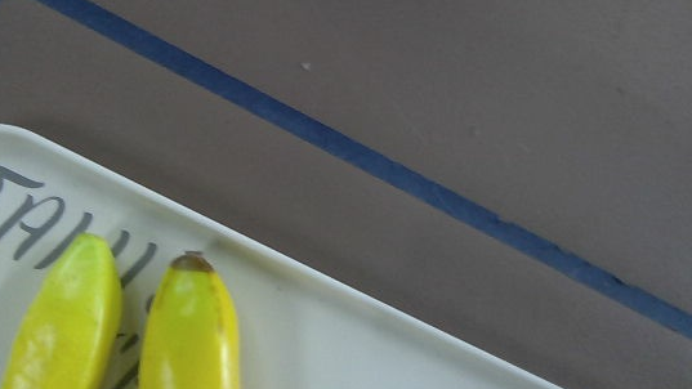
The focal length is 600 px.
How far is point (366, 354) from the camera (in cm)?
24.7
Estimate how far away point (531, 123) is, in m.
0.264
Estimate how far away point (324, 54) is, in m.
0.255
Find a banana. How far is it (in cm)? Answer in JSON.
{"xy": [190, 365], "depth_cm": 20.6}
